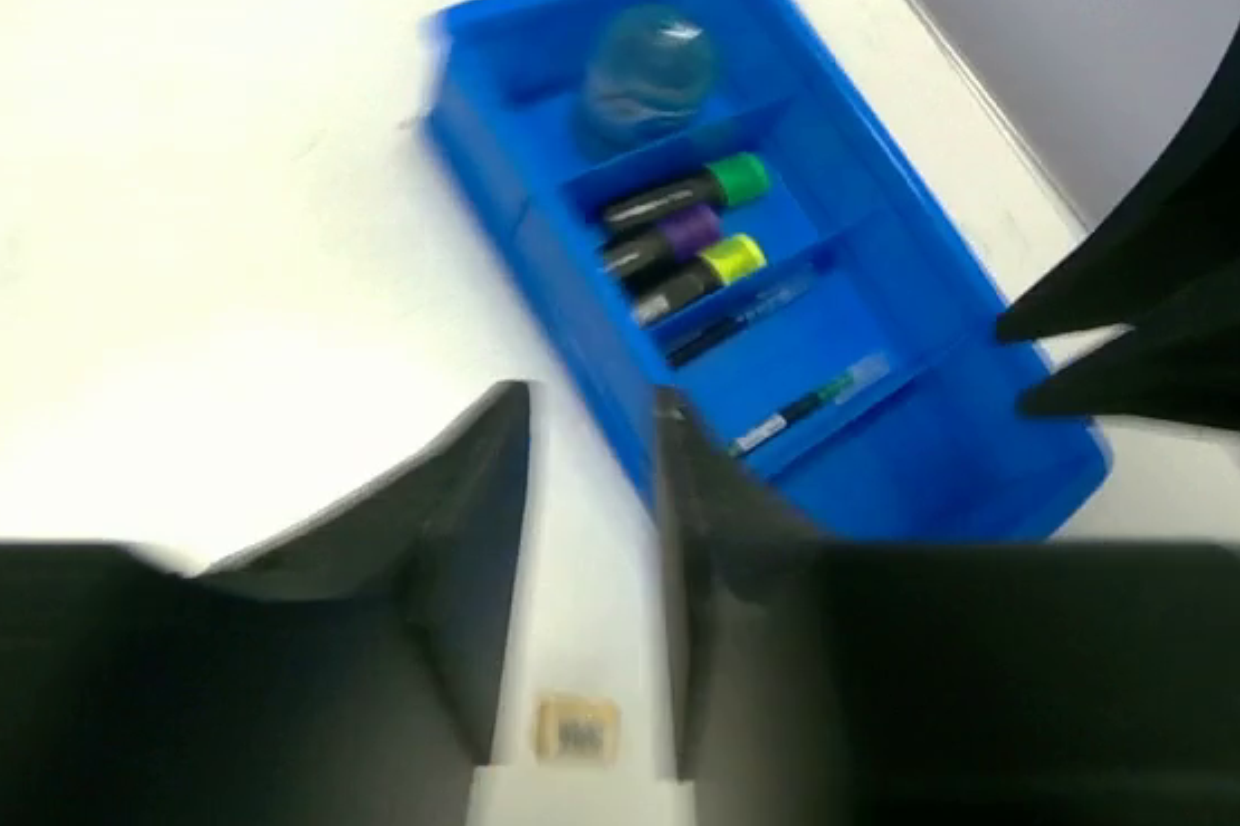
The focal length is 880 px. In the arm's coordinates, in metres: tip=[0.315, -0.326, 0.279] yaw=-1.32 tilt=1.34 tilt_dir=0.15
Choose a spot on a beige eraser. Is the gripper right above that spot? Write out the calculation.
Beige eraser: pixel (577, 731)
Where the gripper would land: (388, 587)
Error right in the image ≈ 0.082 m
Error up in the image ≈ -0.057 m
Image right, in the arm's axes = (cos(yaw), sin(yaw)) = (cos(-1.32), sin(-1.32)) = (0.248, -0.969)
Image up, in the arm's axes = (-sin(yaw), cos(yaw)) = (0.969, 0.248)
Move = error right × image right + error up × image up = 0.082 × (0.248, -0.969) + (-0.057) × (0.969, 0.248) = (-0.035, -0.094) m
Goal = tip + move = (0.315, -0.326) + (-0.035, -0.094) = (0.280, -0.420) m
Distance to move = √((-0.035)² + (-0.094)²) = 0.100 m
Lined up (within 0.02 m)? 0.100 ≥ 0.02, so no
